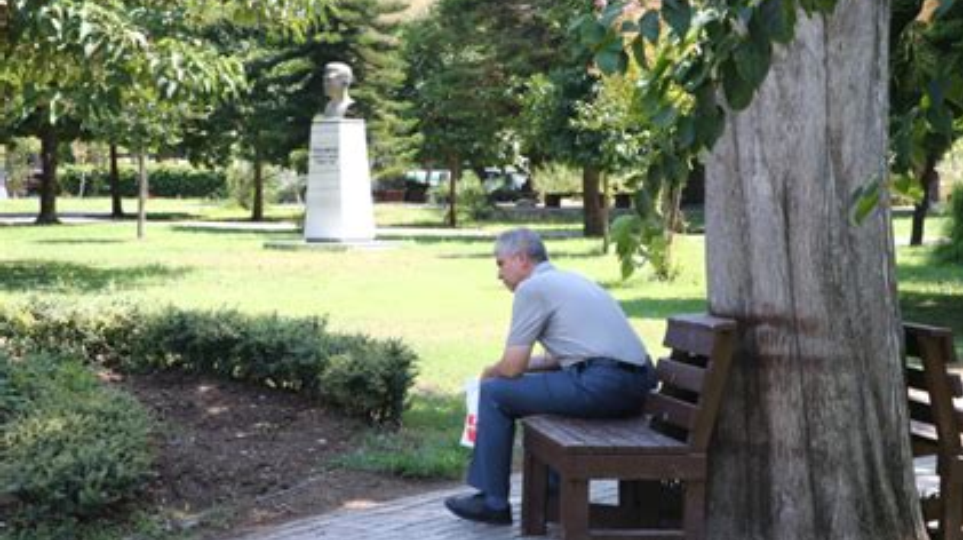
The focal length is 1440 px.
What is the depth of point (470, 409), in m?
7.02
